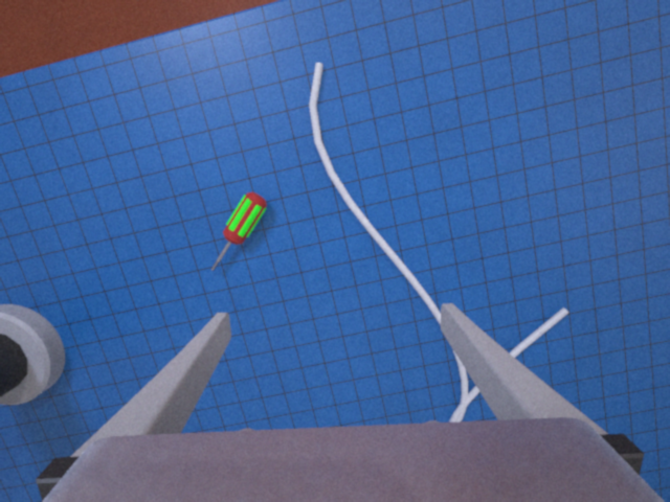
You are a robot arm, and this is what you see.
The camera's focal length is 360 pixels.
Input: Would you say the screwdriver at (243, 221) lies more than 0.14 m from where the camera is? Write 1 for yes and 0 for no.
Output: 1
Input: At what distance from the camera does point (397, 359) appear? Round it.
Output: 0.33 m.
Input: depth of point (399, 192)
Round it.
Output: 0.30 m.
Input: Estimate the distance from the camera to point (227, 74). Round it.
Output: 0.28 m.
Input: Point (84, 18) or point (245, 33): which one is nearer the camera?
Output: Point (245, 33).
Input: Which is closest to the camera between point (164, 22) and point (54, 306)?
Output: Point (54, 306).
Input: Compute the norm of the vector from point (84, 18) to the screwdriver at (243, 221). Round it.
Output: 1.19 m.
